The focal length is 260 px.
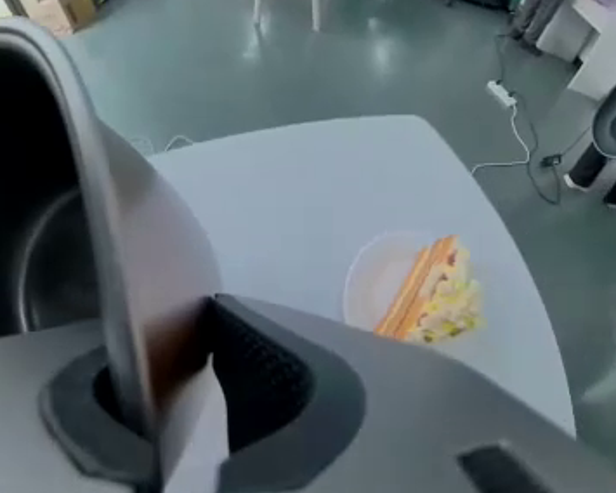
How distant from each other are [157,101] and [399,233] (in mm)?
1582

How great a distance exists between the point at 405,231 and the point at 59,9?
358.2 centimetres

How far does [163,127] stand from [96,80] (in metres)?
0.916

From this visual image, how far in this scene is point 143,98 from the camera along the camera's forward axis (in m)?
1.217

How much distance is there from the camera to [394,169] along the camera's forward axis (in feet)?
1.157

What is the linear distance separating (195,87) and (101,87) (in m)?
0.772

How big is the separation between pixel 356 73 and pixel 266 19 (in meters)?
0.986

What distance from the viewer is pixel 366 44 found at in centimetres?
162.1

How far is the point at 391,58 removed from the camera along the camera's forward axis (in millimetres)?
1593

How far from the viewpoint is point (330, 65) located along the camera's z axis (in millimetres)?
1487

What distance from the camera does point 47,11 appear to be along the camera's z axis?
109.1cm

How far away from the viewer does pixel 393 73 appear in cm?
152.9

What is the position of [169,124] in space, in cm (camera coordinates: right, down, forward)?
(-74.5, -66.0, 118.4)

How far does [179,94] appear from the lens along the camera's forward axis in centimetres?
126.3

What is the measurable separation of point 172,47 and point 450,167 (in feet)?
6.872

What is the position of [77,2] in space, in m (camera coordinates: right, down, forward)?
(-2.346, -2.577, 1.240)

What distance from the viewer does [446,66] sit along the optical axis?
164.0cm

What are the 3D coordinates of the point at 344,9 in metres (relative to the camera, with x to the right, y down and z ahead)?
(0.494, -2.019, 1.801)

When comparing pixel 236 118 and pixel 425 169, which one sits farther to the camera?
pixel 236 118

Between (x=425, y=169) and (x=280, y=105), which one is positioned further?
(x=280, y=105)

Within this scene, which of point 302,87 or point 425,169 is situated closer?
point 425,169
